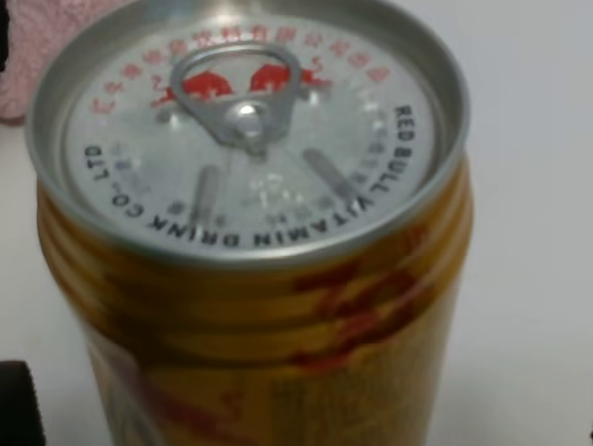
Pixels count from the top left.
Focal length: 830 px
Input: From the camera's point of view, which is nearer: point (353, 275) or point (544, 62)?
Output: Point (353, 275).
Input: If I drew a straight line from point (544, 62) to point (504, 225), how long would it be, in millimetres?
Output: 73 millimeters.
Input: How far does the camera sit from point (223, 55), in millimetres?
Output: 121 millimeters.
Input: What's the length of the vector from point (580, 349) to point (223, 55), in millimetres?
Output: 114 millimeters.
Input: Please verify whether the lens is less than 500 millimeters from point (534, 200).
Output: Yes.
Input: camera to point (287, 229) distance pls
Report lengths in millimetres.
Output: 98 millimeters.
